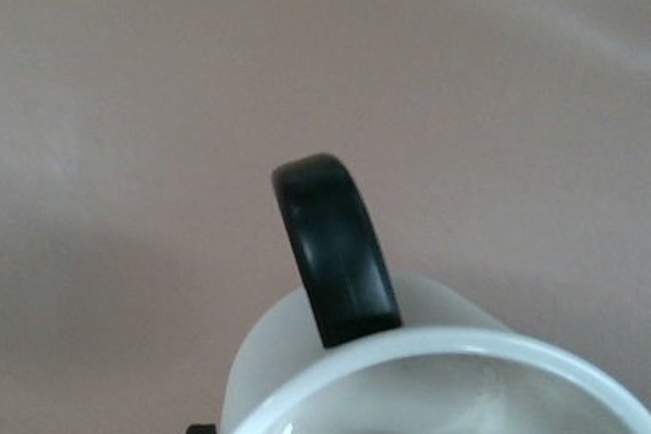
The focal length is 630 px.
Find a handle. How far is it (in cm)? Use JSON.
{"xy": [336, 251], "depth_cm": 12.0}
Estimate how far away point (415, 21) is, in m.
0.418
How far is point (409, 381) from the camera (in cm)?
18.3
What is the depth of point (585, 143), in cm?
42.4
